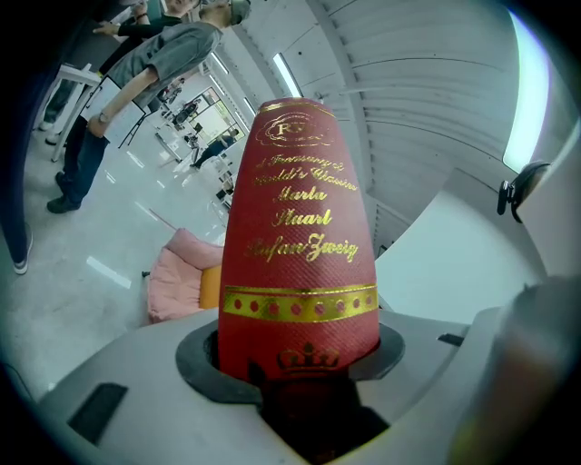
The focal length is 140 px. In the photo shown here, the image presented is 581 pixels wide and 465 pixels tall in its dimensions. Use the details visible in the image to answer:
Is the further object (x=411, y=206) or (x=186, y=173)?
(x=186, y=173)

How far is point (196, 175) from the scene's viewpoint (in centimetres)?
270.0

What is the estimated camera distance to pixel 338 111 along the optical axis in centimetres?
176.7

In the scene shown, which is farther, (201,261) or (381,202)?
(381,202)

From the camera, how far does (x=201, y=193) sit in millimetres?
2429

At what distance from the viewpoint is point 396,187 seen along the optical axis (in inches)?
74.61

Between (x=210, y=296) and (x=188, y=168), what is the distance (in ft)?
10.51

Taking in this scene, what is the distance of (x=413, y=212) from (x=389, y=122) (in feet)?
4.35

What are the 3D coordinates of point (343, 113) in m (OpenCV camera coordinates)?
(0.846, -1.962, 1.714)

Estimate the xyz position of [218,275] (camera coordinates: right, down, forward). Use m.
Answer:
(-0.472, 0.269, 0.808)

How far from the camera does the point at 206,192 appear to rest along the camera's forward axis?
2659 millimetres

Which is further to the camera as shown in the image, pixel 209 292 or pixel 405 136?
pixel 405 136

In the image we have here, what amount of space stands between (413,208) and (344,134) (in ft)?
5.71

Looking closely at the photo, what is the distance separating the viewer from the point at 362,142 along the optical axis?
1.87 metres

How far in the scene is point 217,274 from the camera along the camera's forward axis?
81.4cm

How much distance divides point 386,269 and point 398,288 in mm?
132

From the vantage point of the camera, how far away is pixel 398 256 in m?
0.70
